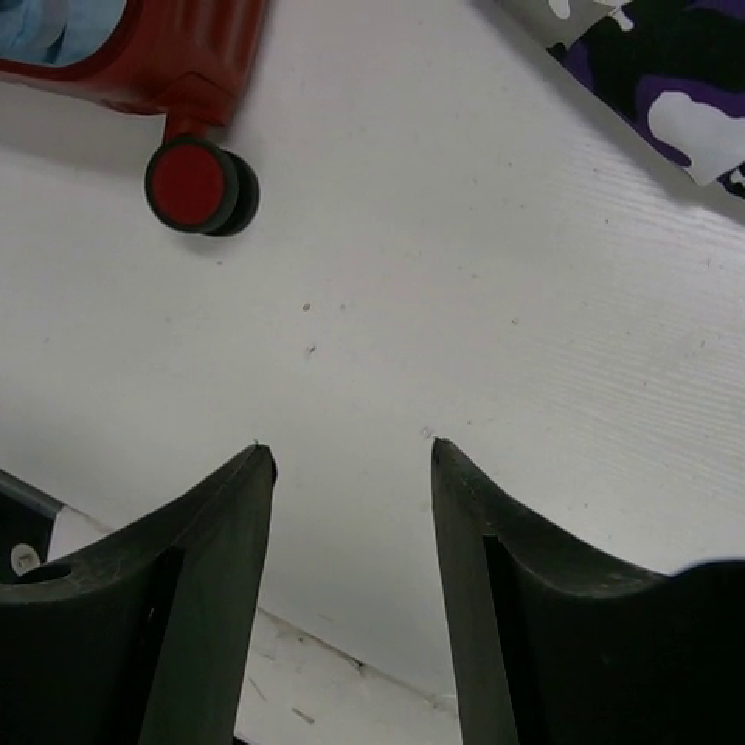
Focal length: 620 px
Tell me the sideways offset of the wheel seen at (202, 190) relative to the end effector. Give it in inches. About 3.6 inches left, I think.
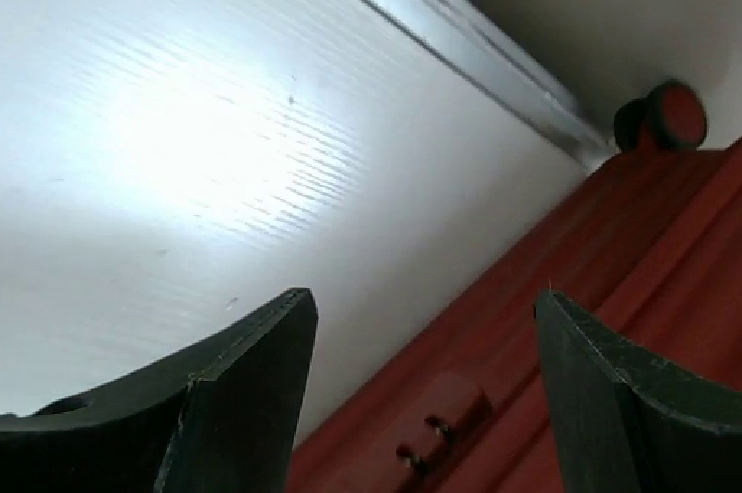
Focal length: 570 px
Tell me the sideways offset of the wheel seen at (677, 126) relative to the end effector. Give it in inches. About 6.7 inches right, I think.
